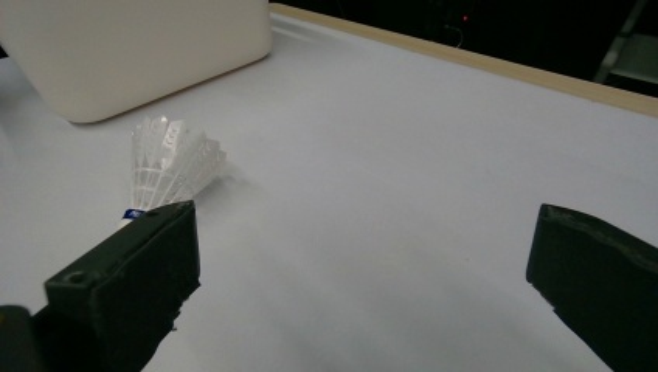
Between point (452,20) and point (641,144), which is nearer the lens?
Point (641,144)
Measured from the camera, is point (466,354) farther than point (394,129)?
No
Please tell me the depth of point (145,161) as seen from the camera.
20.5 cm
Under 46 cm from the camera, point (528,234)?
Yes
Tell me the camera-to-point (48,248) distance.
21.1 cm
